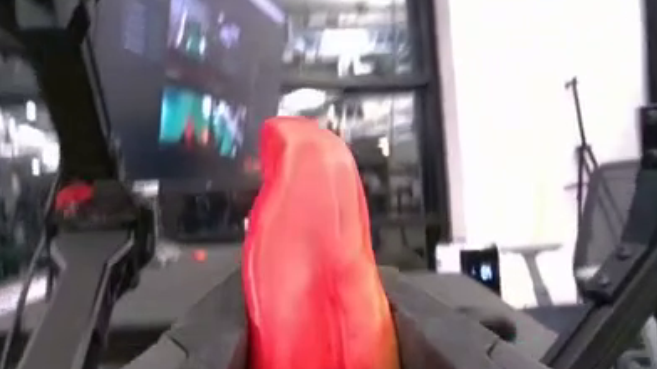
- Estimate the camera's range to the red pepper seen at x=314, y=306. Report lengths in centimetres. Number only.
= 8.4
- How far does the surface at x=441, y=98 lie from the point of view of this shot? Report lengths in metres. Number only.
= 2.999
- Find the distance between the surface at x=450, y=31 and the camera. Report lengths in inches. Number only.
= 113.9
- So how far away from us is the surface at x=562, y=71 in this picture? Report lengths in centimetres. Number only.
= 281.4
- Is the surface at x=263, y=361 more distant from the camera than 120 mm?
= no
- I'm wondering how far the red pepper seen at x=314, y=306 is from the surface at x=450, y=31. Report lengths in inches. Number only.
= 117.7
